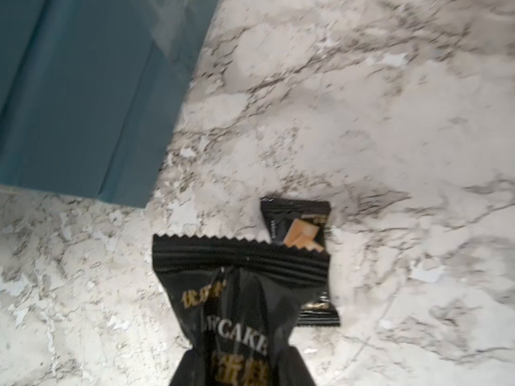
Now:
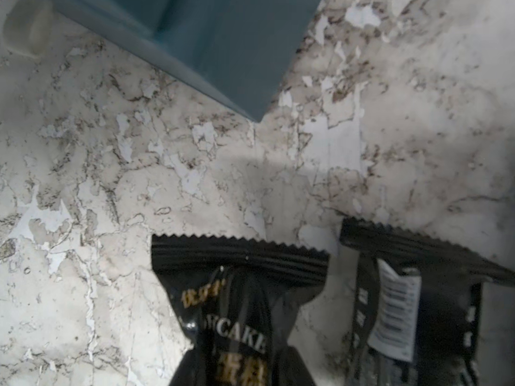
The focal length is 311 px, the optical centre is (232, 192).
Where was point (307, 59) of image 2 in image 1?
[165, 173]
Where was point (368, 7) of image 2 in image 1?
[189, 148]
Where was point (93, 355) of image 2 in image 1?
[55, 371]
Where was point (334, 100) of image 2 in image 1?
[181, 191]
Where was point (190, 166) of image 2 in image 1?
[109, 236]
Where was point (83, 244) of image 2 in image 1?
[41, 298]
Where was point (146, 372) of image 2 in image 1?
[95, 368]
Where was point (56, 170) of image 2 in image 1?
[16, 254]
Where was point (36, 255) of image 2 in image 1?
[3, 315]
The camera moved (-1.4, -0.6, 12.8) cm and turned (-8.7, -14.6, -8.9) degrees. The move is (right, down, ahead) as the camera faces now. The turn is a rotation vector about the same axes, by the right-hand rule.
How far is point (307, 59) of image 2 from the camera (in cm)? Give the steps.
In image 1: (165, 173)
Lens distortion: small, but non-square pixels can throw off triangulation
Depth ≈ 12.6 cm
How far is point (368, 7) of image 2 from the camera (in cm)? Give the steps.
In image 1: (189, 148)
Lens distortion: small, but non-square pixels can throw off triangulation
Depth ≈ 11.9 cm
